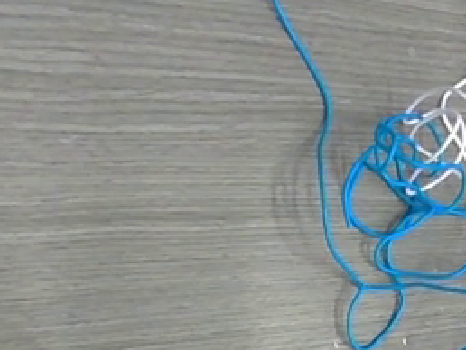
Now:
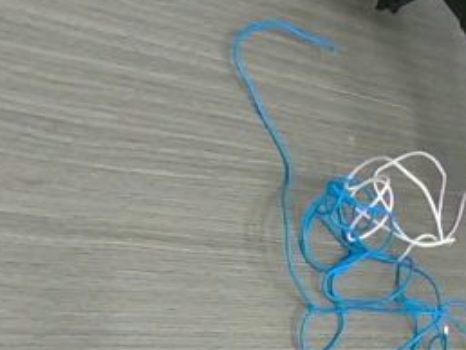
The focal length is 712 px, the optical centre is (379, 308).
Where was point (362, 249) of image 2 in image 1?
[426, 205]
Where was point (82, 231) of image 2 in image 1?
[54, 220]
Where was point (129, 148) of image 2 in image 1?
[109, 99]
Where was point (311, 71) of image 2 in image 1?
out of view
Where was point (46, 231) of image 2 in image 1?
[6, 225]
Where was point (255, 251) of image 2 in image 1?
[286, 220]
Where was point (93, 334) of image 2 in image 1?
out of view
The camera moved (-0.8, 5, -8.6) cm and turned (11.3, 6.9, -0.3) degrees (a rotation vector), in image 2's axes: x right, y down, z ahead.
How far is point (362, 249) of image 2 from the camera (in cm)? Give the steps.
Match in image 1: (426, 205)
Lens distortion: small
Without the rotation = (426, 205) rotated by (-11.3, -6.9, 0.3) degrees = (340, 346)
Shift in y = 346 - 249 = 97 px
Pixels from centre = 346 - 308 = 38 px
Depth = (focal length × move down - pixels from centre × move ahead) / shift = (712 × 5 - 38 × (-8.6)) / 97 = (3560 - (-326.8)) / 97 = 3886.8 / 97 = 40.1 cm
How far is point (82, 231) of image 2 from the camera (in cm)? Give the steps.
Match in image 1: (54, 220)
Lens distortion: small
Without the rotation = (54, 220) rotated by (-11.3, -6.9, 0.3) degrees = (-54, 358)
Shift in x = -54 - 82 = -136 px
Pixels from centre = -54 - 379 = -433 px
Depth = (focal length × move right - pixels from centre × move ahead) / shift = (712 × (-0.8) - (-433) × (-8.6)) / (-136) = (-569.6 - 3723.8) / (-136) = -4293.4 / (-136) = 31.6 cm
